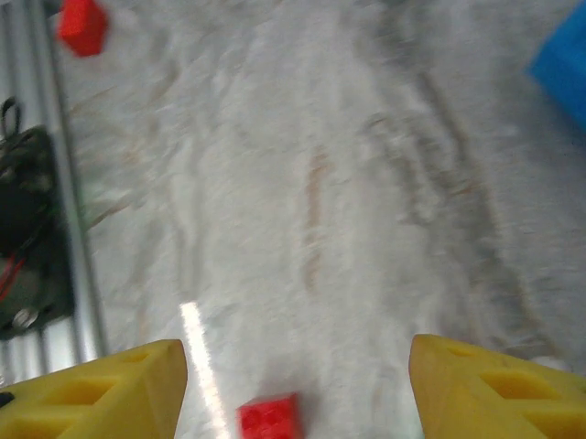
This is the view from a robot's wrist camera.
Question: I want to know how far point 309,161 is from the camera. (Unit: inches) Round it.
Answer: 12 in

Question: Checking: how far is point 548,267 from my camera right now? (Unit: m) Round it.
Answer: 0.25 m

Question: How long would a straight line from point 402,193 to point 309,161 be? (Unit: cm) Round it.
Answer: 8 cm

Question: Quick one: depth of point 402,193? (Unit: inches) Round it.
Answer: 11 in

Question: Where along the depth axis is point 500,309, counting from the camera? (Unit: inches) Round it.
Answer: 10 in

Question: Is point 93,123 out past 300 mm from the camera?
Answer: yes

